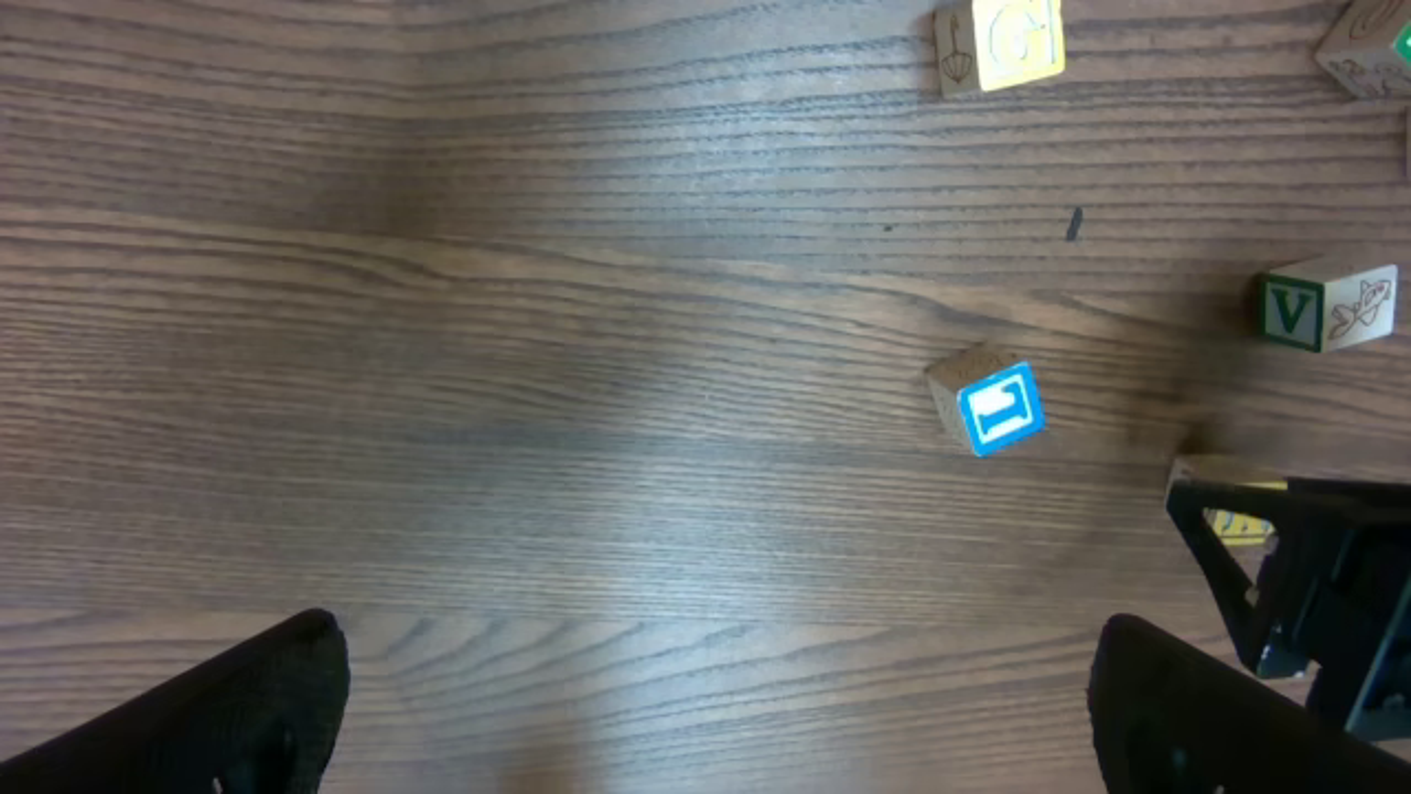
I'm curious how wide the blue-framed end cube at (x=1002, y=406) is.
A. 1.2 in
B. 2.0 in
A.
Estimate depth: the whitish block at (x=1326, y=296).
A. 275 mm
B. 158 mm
A.
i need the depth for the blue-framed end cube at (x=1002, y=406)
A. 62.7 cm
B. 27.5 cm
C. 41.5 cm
B.
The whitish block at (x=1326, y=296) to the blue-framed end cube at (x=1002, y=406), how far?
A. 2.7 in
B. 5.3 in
B.
